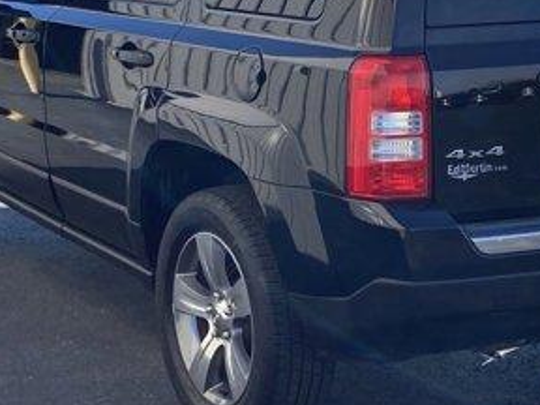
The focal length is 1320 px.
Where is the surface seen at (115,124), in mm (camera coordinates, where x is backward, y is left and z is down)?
(-4633, 538, -272)

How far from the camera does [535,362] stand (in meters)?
4.89

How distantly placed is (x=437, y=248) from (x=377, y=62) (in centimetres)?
52

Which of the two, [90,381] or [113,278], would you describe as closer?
[90,381]

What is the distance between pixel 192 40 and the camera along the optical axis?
4196 mm

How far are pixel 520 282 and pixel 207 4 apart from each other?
55.3 inches

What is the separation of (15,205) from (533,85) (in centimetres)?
282

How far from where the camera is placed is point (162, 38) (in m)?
4.35

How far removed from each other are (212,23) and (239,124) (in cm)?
42

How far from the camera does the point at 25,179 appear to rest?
217 inches

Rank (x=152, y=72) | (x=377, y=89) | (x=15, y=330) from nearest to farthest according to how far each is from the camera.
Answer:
1. (x=377, y=89)
2. (x=152, y=72)
3. (x=15, y=330)

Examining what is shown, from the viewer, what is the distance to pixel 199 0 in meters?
4.27

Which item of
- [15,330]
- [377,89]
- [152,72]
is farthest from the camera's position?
[15,330]

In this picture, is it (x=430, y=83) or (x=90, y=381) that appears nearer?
(x=430, y=83)

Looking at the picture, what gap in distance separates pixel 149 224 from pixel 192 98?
0.63m

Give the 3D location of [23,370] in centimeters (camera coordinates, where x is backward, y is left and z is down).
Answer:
(-496, 90, 61)

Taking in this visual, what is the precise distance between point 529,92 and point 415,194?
0.43 m

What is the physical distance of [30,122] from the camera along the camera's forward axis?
5.33m

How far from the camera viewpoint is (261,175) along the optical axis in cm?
383

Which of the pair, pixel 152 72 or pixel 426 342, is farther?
pixel 152 72

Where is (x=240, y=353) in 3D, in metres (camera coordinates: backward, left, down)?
(-4.20, 0.09, 0.47)

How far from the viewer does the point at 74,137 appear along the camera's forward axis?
4977 mm

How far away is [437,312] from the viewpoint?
11.6 feet
